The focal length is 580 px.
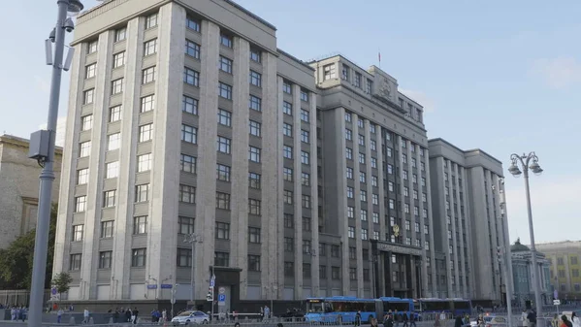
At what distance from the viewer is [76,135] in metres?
65.8

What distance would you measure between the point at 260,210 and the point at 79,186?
20.3 m

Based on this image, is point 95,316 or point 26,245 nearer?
point 95,316

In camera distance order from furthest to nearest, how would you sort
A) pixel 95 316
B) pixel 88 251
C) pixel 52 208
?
pixel 52 208 → pixel 88 251 → pixel 95 316

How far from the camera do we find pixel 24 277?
69784 mm

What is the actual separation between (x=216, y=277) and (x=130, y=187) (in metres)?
12.7

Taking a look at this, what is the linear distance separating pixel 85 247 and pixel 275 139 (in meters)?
25.0

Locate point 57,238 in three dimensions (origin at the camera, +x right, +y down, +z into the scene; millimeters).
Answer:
(-25672, 8236, 63540)

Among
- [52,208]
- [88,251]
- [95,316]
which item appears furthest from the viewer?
[52,208]

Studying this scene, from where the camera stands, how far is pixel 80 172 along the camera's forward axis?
211 ft

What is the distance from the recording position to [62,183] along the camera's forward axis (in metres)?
65.4

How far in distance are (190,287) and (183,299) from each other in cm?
136

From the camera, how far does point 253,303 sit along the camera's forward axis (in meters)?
62.5

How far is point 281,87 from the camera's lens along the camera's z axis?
75.1 m

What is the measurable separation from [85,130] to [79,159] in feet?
11.2

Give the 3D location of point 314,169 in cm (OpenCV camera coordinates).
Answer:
(333, 80, 7925)

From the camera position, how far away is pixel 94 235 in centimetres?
5995

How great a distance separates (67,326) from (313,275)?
1435 inches

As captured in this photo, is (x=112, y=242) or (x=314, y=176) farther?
(x=314, y=176)

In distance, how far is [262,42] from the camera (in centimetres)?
7050

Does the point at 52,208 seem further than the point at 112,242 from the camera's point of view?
Yes

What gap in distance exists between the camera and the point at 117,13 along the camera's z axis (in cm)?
6473

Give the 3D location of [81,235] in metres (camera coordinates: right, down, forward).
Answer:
(-22.33, 7.69, 61.70)
